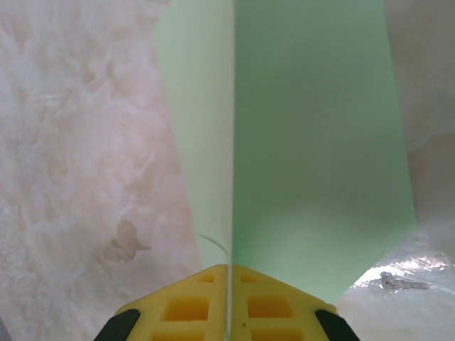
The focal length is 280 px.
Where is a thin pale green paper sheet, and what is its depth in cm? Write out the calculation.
Location: (323, 195)
Edges: (235, 149), (405, 151)
Size in the image = sqrt((405 - 235)**2 + (151 - 149)**2) = 170 px
Physical size ~ 6.2 cm
Depth = focal length * physical size / size in the image = 280 * 6.2 / 170 = 10.2 cm
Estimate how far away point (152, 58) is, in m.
0.13
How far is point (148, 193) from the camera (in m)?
0.16
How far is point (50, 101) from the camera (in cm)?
19.5
